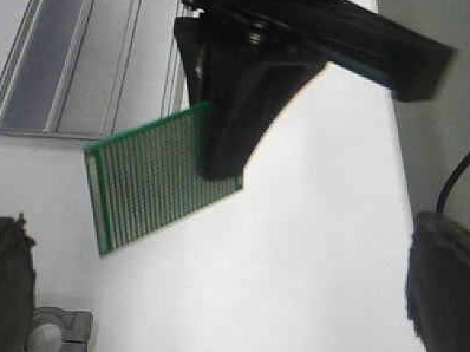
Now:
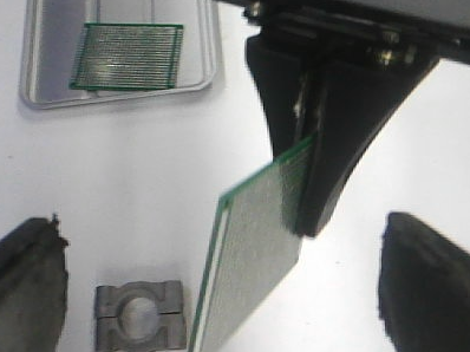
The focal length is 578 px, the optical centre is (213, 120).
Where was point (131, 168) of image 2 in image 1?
[72, 202]
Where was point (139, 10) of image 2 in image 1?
[114, 62]
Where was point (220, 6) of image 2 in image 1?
hidden
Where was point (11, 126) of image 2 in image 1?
out of view
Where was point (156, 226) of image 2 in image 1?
[82, 259]
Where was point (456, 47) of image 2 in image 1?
moved
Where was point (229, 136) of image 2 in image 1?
hidden
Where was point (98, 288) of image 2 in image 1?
hidden
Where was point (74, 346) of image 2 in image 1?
out of view
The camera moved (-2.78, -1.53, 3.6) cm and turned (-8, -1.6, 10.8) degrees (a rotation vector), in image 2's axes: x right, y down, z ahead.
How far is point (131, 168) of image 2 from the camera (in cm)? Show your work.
Same point in image 1: (72, 202)
Lens distortion: small
Corrected for the turn = (72, 202) rotated by (8, 1.6, -10.8) degrees = (101, 144)
Parallax in x = 101 - 131 = -30 px
Pixels from centre = 101 - 213 = -112 px
Depth = (focal length × move right - pixels from centre × move ahead) / parallax = (578 × (-2.78) - (-112) × 3.6) / (-30) = (-1606.84 - (-403.2)) / (-30) = -1203.64 / (-30) = 40.1 cm
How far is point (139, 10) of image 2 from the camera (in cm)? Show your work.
Same point in image 1: (114, 62)
Lens distortion: small
Corrected for the turn = (114, 62) rotated by (8, 1.6, -10.8) degrees = (112, -2)
Parallax in x = 112 - 139 = -27 px
Pixels from centre = 112 - 213 = -101 px
Depth = (focal length × move right - pixels from centre × move ahead) / parallax = (578 × (-2.78) - (-101) × 3.6) / (-27) = (-1606.84 - (-363.6)) / (-27) = -1243.24 / (-27) = 46.0 cm
